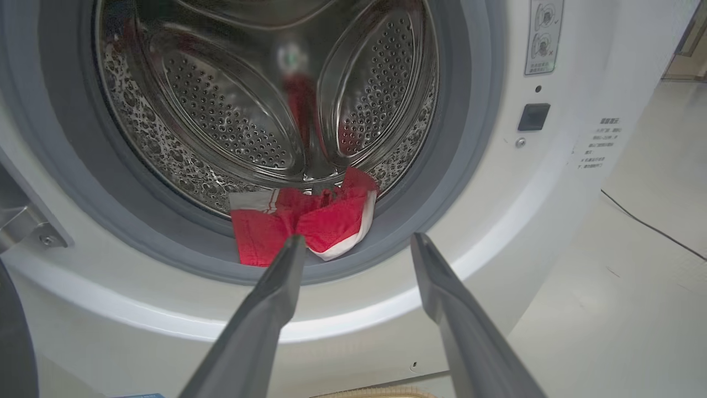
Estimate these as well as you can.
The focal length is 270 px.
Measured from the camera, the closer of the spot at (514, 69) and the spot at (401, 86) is the spot at (514, 69).
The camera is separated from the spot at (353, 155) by 55 centimetres.
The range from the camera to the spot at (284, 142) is 52 centimetres.
